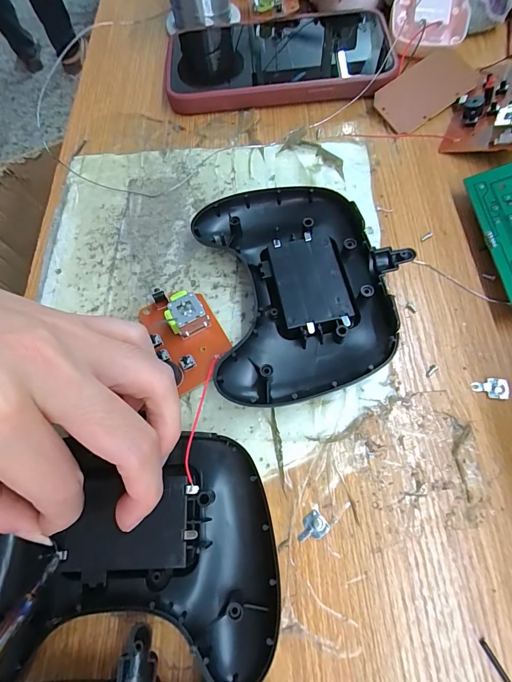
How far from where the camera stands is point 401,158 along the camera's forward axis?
0.231 metres

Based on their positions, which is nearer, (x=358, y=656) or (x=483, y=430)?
(x=358, y=656)

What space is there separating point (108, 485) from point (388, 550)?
12.6cm

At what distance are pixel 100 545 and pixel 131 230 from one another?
0.174 meters

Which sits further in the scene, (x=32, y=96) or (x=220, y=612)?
(x=32, y=96)

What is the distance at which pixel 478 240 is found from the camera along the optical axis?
19.9 centimetres

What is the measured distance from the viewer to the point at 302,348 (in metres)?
0.177

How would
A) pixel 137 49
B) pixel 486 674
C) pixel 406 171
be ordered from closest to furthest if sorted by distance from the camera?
1. pixel 486 674
2. pixel 406 171
3. pixel 137 49

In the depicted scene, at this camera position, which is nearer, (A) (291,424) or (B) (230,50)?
(A) (291,424)

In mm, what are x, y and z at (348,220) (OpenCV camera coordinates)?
(52, -68, 195)

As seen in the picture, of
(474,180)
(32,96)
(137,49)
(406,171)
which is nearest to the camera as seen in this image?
(474,180)

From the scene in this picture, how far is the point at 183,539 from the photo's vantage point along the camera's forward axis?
0.468ft

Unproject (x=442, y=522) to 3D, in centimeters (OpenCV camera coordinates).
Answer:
(8.2, 8.0, 15.2)

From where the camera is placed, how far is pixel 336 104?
25.0 cm

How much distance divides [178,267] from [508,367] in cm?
18.6

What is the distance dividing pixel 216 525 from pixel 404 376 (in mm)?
115

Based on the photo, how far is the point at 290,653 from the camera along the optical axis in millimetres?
138

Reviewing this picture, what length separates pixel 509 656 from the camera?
134mm

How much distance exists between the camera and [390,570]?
0.480 ft

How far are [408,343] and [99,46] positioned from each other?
347 millimetres

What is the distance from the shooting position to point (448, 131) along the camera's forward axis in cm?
23.5

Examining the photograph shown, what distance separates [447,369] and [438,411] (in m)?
0.023

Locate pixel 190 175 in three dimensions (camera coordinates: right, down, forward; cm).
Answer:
(-4.5, -11.2, 23.5)
